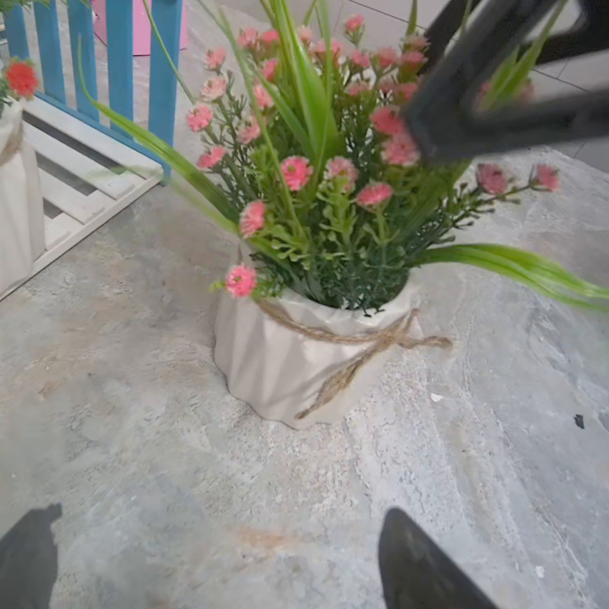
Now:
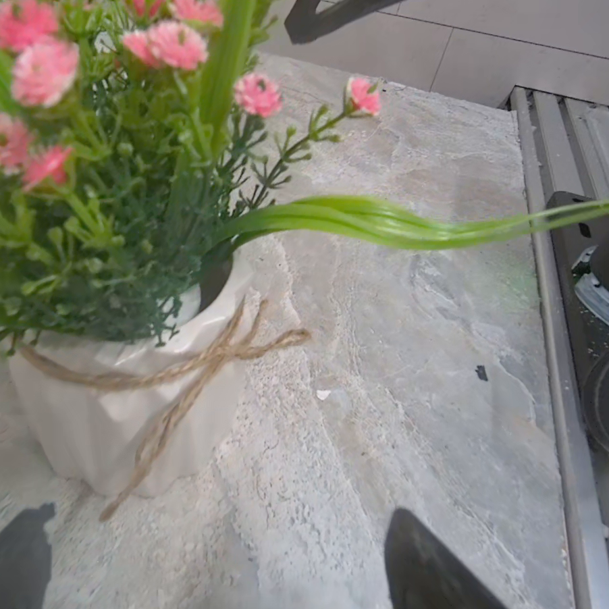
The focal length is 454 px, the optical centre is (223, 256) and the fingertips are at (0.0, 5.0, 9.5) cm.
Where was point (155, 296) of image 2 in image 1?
[358, 281]
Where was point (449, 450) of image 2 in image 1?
[538, 471]
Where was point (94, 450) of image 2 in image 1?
[278, 379]
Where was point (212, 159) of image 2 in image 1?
[436, 201]
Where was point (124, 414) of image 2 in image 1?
[315, 358]
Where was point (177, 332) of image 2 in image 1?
[379, 311]
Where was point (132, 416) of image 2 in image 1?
[319, 361]
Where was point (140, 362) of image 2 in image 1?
[340, 325]
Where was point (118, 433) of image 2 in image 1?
[304, 371]
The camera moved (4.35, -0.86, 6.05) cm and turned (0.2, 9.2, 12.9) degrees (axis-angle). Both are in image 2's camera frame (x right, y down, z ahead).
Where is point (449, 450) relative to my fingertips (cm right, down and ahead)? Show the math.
Match in image 1: (538, 471)
Lens distortion: small, but non-square pixels can throw off triangulation
Depth ≈ 19.2 cm
Right of the camera ≈ 9.6 cm
Down from the camera ≈ 7.7 cm
Offset = (right, down, depth) − fingertips = (9.6, 7.7, 19.2) − (0.0, 5.0, 9.5) = (9.6, 2.7, 9.7) cm
Would the fingertips close on that exact spot? no
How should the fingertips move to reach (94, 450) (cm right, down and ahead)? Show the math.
Match in image 1: (278, 379)
Lens distortion: small
With the camera's turn undone = (278, 379) rotated by (-0.2, -9.2, -12.9) degrees = (231, 372)
Parallax in x = 231 − 94 = 137 px
Pixels from centre = 231 − 223 = 8 px
Depth = (focal length × move right − pixels from centre × move ahead) / parallax = (454 × 4.35 − 8 × 6.05) / 137 = (1974.9 − 48.4) / 137 = 1926.5 / 137 = 14.1 cm
Right of the camera ≈ -4.0 cm
Down from the camera ≈ 5.6 cm
Offset = (right, down, depth) − fingertips = (-4.0, 5.6, 14.1) − (0.0, 5.0, 9.5) = (-4.0, 0.6, 4.6) cm
Would the fingertips close on that exact spot? no
